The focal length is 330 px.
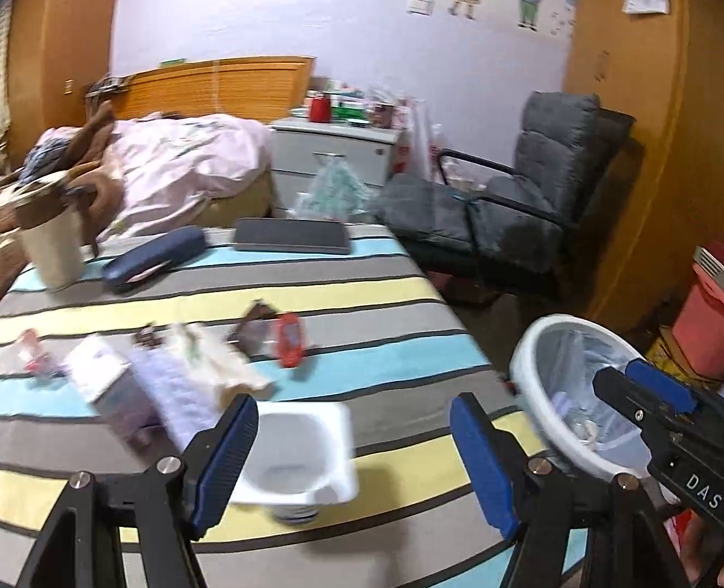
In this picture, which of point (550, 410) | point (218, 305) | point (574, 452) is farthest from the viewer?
point (218, 305)

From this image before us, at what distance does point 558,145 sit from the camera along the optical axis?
0.566 metres

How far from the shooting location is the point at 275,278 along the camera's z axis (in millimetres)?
365

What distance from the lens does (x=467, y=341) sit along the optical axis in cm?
32.2

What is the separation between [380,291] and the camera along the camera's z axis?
1.218ft

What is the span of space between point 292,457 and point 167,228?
0.670m

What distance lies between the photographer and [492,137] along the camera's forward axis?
3.960 feet

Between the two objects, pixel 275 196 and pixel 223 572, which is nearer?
pixel 223 572

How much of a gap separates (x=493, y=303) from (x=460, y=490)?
46.32 inches

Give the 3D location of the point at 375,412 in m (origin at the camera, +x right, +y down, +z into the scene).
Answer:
(0.010, 0.090, 0.242)

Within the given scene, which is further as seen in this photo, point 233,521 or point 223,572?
point 233,521

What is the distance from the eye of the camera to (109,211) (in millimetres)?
522

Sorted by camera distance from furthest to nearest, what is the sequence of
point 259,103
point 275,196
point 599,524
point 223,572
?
1. point 259,103
2. point 275,196
3. point 223,572
4. point 599,524

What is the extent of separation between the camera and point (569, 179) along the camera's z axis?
553 mm

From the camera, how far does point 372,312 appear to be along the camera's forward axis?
0.339 meters

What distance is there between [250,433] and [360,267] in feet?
1.055

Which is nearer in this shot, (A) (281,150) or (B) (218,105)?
(A) (281,150)

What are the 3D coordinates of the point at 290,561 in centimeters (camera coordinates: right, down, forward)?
(-4.0, 15.3, 14.2)

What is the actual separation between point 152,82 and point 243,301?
174.9 cm

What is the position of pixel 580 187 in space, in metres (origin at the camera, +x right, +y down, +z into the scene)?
(0.454, -0.228, 0.563)

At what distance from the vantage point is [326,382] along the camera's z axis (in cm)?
26.0

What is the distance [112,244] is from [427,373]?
42.9 centimetres

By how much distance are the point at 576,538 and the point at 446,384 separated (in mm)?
176
